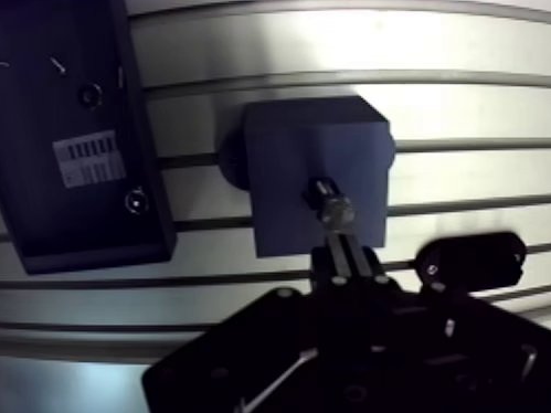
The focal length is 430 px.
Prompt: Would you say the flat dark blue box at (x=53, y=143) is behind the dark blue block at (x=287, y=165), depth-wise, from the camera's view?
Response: yep

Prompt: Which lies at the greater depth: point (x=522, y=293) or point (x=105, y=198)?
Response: point (x=522, y=293)

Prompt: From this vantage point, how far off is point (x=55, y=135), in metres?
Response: 0.265

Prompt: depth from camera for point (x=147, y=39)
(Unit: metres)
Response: 0.249

